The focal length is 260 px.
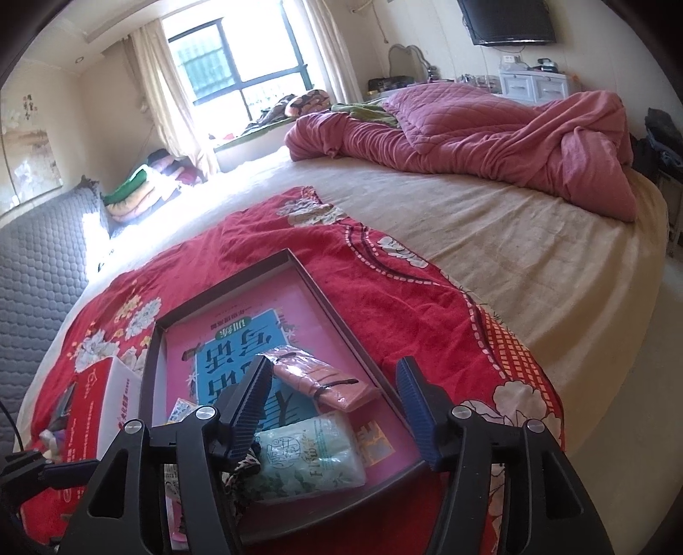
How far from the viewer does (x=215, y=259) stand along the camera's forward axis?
0.471 meters

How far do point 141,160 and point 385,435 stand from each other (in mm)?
3060

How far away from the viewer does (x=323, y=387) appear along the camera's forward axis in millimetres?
167

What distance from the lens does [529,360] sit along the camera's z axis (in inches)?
6.22

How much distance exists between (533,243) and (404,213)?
0.678 feet

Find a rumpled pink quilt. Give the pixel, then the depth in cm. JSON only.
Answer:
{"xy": [491, 128], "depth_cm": 44.6}

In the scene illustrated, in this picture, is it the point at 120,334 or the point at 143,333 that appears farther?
the point at 120,334

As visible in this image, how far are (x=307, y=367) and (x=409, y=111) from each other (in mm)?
835

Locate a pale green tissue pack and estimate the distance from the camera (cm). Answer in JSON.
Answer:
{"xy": [312, 458], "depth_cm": 13.4}

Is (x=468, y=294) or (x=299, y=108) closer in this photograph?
(x=468, y=294)

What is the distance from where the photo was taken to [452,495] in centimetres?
4.2

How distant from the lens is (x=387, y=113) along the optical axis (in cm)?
83.6

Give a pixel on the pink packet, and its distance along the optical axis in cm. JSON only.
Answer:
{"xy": [325, 380], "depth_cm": 17.6}

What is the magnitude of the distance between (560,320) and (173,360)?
42.4 cm

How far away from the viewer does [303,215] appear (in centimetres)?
49.5

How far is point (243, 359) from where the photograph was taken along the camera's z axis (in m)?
0.253

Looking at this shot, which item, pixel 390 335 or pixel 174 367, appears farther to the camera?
pixel 174 367

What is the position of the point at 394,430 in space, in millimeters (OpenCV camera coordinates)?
(39, 94, 160)

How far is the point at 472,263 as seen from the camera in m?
0.266

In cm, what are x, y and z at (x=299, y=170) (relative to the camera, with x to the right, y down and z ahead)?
(-13.3, -44.3, 87.7)
